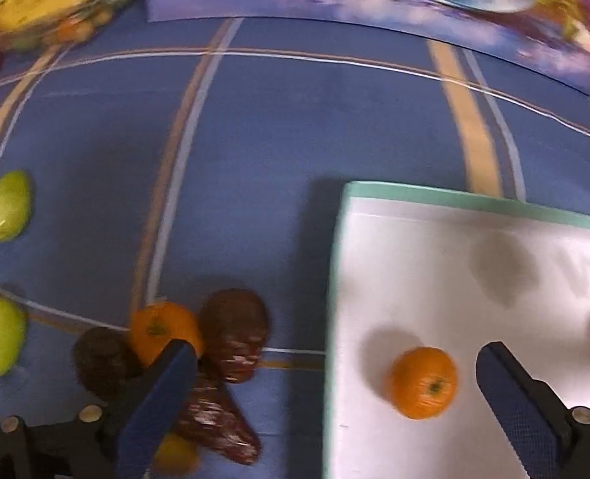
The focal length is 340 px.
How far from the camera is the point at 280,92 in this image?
0.232m

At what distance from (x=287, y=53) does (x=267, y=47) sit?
1.9 centimetres

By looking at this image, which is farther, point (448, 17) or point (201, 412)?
point (448, 17)

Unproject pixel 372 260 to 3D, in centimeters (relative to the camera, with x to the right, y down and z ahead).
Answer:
(4.3, 1.2, 18.3)

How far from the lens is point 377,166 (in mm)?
207

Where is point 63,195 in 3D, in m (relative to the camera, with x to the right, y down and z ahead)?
(-0.165, -0.031, 0.196)

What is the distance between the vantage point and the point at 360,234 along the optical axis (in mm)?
188

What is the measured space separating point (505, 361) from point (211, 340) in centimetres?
12.0

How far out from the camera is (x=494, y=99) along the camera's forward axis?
0.245 metres

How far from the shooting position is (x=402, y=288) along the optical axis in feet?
0.586

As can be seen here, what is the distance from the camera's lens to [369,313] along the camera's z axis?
0.173 m

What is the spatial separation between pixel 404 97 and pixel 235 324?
204 millimetres

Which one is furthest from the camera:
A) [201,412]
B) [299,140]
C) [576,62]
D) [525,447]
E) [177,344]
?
[576,62]

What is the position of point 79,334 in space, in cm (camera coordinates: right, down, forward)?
(-12.8, 5.4, 16.3)

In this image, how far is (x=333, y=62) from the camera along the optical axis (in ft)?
0.819

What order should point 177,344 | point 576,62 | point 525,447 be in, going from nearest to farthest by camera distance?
1. point 525,447
2. point 177,344
3. point 576,62

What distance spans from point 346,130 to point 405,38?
155 mm

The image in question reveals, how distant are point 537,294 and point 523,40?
277 millimetres

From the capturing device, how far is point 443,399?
0.132 m

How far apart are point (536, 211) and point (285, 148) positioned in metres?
0.170

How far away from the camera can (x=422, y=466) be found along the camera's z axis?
13.9cm

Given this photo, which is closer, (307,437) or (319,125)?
(307,437)
